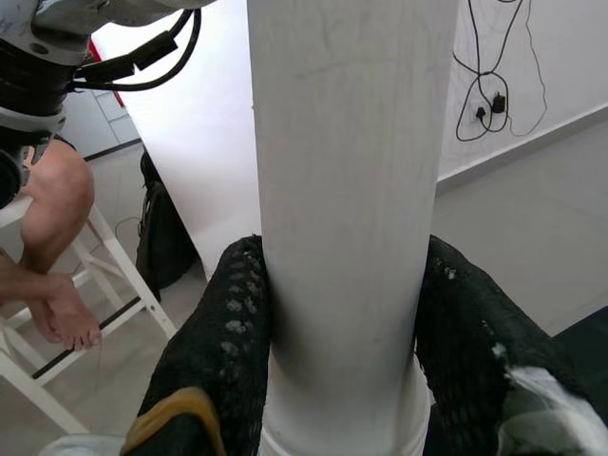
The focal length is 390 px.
[request] please estimate depth for the point at x=273, y=239
[reply] 7.4cm
[request] Is the point at x=306, y=256 more in the foreground than the point at x=81, y=64? Reply YES or NO.
[reply] YES
[request] Which is the far one, the point at x=312, y=400 or the point at x=423, y=26?
[reply] The point at x=312, y=400
